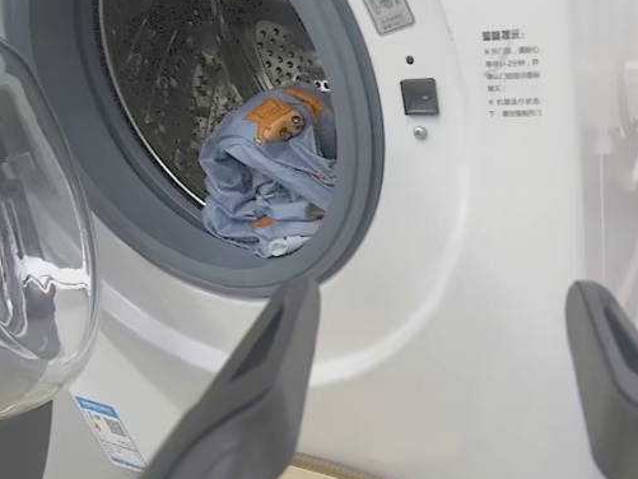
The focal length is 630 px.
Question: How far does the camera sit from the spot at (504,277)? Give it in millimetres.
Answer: 381

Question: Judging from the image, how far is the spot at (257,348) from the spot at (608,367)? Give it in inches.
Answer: 2.0

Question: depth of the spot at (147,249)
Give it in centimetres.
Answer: 59.9

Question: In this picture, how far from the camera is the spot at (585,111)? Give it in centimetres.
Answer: 32.2

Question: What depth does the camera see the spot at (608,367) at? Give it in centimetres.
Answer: 8.1

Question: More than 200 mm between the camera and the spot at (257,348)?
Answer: nope

